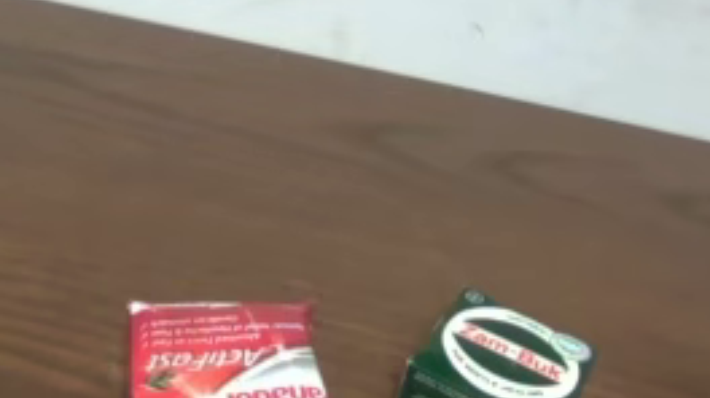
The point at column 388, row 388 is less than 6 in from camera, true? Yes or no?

No.

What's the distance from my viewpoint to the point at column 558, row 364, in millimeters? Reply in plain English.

The point at column 558, row 364 is at a depth of 332 mm.

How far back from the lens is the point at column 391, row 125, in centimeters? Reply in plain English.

Relative to the camera, the point at column 391, row 125 sits at a depth of 54.8 cm.

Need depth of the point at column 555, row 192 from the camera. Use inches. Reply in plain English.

From where the picture was taken, the point at column 555, row 192 is about 20.2 in away.

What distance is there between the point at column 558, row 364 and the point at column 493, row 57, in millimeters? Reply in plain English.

From the point at column 558, row 364 to the point at column 493, row 57 it is 311 mm.

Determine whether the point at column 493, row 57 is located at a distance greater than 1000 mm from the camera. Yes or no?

No.

